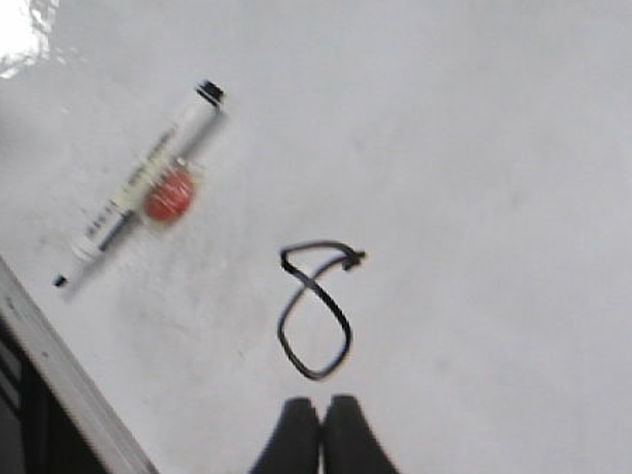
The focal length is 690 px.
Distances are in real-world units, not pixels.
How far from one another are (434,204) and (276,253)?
8.2 cm

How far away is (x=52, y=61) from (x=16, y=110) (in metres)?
0.040

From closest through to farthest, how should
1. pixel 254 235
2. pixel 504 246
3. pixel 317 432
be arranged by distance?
1. pixel 317 432
2. pixel 504 246
3. pixel 254 235

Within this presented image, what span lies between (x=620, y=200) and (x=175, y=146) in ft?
0.758

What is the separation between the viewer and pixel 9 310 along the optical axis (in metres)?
0.398

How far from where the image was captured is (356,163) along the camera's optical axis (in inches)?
13.15

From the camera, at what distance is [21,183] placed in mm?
432

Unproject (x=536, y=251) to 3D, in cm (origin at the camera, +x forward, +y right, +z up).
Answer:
(28.5, 9.2, -0.6)

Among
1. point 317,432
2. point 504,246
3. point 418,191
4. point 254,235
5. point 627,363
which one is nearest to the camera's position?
point 317,432

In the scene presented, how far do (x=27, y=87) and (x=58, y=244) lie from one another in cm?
12.0

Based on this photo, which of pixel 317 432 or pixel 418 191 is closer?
pixel 317 432

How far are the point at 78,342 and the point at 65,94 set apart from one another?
161mm

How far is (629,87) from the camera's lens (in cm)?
28.8

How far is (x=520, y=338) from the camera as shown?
0.278m

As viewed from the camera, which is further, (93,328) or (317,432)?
(93,328)

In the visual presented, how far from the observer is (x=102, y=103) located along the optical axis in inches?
16.62

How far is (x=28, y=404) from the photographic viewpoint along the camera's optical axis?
1.923 ft

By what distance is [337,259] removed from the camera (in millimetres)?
324

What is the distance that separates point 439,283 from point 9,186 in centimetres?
28.6

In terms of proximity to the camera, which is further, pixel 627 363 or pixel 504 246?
pixel 504 246

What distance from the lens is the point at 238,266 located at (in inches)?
13.66

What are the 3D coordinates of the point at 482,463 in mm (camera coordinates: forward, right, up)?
(270, 66, -90)

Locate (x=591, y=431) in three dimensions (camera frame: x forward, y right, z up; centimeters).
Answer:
(25.7, 10.3, -7.3)
